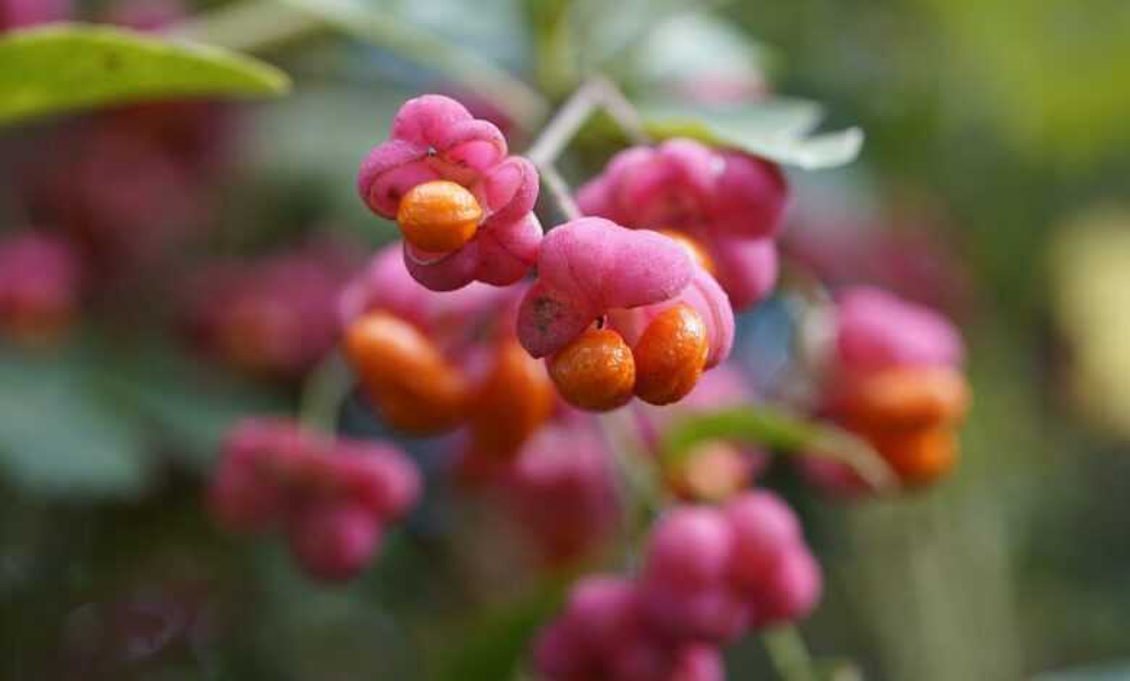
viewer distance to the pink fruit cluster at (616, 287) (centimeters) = 14.7
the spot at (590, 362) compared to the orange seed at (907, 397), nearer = spot at (590, 362)
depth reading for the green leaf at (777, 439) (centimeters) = 18.8
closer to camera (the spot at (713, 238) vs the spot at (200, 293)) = spot at (713, 238)
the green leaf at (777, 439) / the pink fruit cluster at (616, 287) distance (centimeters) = 4.4
